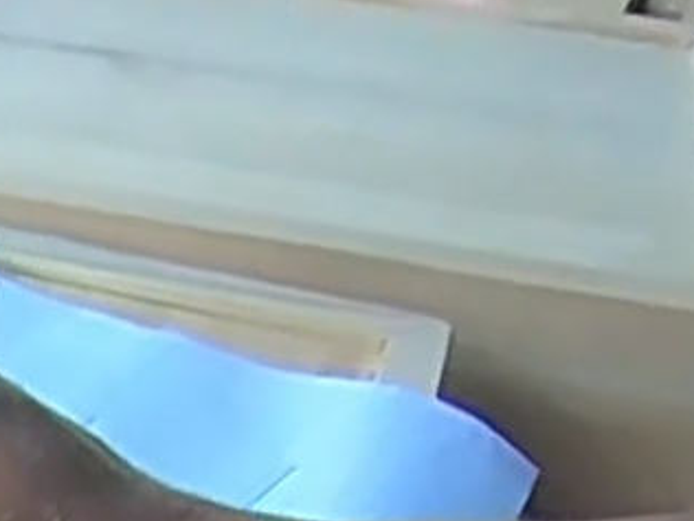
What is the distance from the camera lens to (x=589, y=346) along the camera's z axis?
54.5 cm

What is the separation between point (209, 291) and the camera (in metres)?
0.521

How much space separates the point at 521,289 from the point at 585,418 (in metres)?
0.049

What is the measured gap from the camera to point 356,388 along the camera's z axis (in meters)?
0.482

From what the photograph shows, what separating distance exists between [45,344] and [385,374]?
0.323ft

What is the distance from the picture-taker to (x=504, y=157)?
0.647 metres

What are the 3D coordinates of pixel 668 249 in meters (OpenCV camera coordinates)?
(0.108, -0.003, 0.586)

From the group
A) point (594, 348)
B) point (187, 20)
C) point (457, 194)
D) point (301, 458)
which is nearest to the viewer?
point (301, 458)

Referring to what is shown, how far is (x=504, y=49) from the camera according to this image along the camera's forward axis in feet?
2.470

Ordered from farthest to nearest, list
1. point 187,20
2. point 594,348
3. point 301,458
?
point 187,20
point 594,348
point 301,458

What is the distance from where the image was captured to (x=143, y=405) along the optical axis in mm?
461

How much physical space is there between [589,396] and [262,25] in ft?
0.891

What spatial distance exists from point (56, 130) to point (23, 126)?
1.2cm

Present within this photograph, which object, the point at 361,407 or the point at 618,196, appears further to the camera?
the point at 618,196

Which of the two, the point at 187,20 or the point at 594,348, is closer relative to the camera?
the point at 594,348

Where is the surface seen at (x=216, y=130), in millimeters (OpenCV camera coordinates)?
(-49, -49, 644)

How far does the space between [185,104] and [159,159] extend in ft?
0.178

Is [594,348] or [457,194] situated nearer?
[594,348]

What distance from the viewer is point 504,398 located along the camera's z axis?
1.839 feet

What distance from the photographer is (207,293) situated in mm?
520

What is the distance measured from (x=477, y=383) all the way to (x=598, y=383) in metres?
0.039

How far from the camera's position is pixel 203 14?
754mm

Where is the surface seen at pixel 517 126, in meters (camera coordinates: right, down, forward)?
(0.066, -0.052, 0.676)
